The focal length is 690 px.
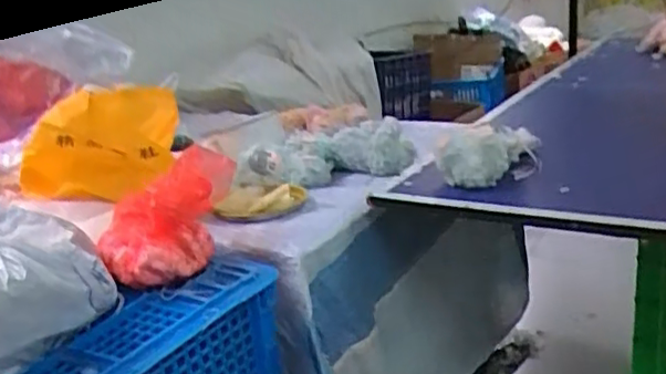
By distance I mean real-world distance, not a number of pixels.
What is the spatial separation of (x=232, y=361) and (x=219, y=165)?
0.751ft

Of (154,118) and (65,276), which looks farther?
(154,118)

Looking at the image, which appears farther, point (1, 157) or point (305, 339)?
point (1, 157)

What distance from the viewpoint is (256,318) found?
2.525ft

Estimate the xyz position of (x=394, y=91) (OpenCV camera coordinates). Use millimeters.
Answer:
(164, -256, 1843)

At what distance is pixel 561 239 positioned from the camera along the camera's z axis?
1.639 meters

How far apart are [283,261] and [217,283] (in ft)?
0.313

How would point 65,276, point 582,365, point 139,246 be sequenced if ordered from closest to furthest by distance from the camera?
point 65,276
point 139,246
point 582,365

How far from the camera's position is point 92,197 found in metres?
0.923

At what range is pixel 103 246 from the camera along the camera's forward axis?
2.524ft

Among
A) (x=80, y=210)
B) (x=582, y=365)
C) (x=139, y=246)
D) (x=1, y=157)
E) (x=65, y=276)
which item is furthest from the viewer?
(x=582, y=365)

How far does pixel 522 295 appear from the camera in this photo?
1.451m

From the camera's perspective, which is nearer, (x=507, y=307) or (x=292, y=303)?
(x=292, y=303)

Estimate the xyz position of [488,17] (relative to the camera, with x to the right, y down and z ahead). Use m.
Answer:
(0.543, -0.593, 2.411)

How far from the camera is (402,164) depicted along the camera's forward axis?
41.46 inches

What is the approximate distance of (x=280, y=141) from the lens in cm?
107.0

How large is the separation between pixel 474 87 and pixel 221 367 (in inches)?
86.38

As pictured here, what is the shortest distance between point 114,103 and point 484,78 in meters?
2.107

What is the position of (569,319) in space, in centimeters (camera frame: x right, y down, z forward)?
(58.5, 32.8, 171.0)

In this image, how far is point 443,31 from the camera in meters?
2.215

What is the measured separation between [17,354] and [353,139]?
0.608 metres

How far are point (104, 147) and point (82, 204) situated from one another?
3.94 inches

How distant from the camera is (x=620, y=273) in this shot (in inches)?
61.27
